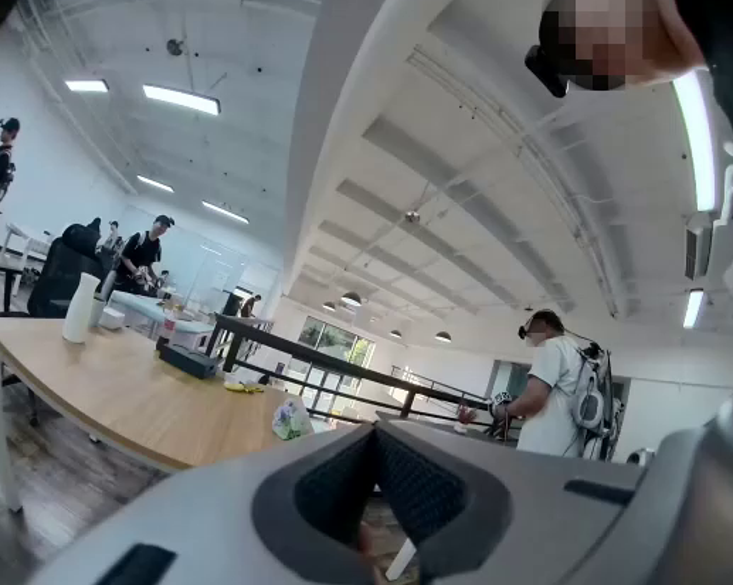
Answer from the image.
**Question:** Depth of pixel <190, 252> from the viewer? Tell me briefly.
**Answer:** The range from the camera to pixel <190, 252> is 4.65 m.

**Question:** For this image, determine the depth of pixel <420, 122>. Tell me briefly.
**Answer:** Pixel <420, 122> appears at a camera distance of 2.11 m.

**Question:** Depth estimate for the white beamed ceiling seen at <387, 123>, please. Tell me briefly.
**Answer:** The distance between the lens and the white beamed ceiling seen at <387, 123> is 2.27 m.

